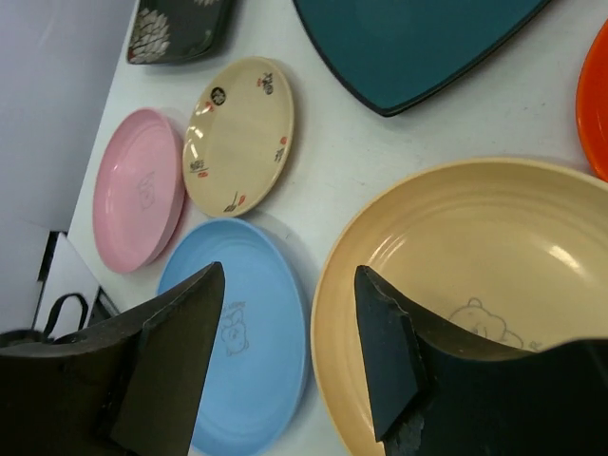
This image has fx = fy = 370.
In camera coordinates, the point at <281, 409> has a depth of 0.277 meters.
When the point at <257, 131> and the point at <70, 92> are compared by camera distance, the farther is the point at <70, 92>.
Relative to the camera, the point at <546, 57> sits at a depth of 0.200 meters.
